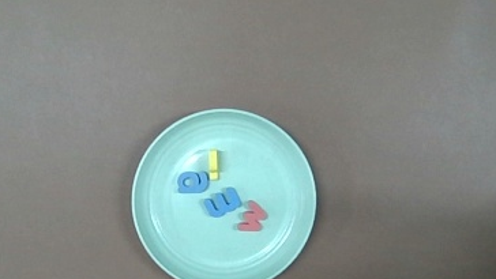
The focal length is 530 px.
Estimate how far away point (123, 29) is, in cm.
57.0
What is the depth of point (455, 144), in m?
0.598
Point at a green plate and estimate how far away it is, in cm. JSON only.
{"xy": [164, 240], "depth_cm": 59.3}
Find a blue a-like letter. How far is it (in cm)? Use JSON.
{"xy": [192, 180], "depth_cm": 58.5}
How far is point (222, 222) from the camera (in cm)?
59.5
